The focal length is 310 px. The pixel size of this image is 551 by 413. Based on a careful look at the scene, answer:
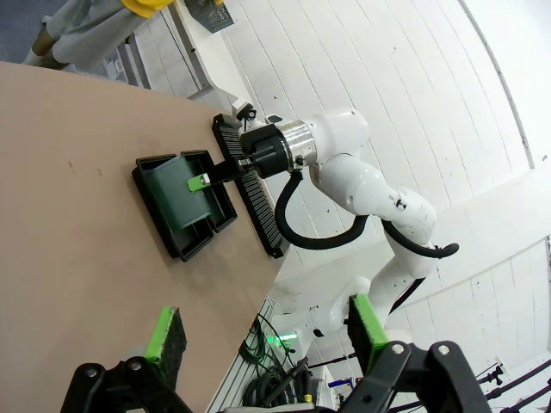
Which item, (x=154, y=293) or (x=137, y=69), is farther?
(x=137, y=69)

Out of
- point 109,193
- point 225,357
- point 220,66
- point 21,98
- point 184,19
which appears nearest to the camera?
point 21,98

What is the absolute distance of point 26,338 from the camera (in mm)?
219

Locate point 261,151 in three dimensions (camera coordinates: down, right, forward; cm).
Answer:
(-10.1, -2.3, 52.2)

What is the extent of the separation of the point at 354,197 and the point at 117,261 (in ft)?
1.282

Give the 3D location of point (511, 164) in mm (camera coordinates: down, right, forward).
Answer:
(-312, 1607, 1664)

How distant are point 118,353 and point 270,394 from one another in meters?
0.632

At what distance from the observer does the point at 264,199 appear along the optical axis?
1.079 meters

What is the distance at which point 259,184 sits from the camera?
108.5 centimetres

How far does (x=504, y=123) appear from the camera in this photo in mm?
1625

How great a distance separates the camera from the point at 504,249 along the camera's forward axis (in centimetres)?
171.8

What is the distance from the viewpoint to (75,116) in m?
0.395

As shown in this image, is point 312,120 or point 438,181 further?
point 438,181

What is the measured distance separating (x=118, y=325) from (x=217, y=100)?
1890 mm

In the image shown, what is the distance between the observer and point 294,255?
2.237m

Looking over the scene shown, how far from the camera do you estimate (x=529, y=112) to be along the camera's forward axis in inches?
60.63

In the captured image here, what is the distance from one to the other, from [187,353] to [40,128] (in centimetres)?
39.8

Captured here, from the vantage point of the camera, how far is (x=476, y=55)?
1.591 metres

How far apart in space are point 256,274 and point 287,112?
4.910 ft

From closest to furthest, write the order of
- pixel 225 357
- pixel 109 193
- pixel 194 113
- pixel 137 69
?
pixel 109 193 < pixel 225 357 < pixel 194 113 < pixel 137 69

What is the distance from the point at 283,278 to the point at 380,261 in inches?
28.30

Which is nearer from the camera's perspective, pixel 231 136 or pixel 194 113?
pixel 194 113

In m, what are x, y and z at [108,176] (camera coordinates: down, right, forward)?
(-0.052, -0.257, 0.430)
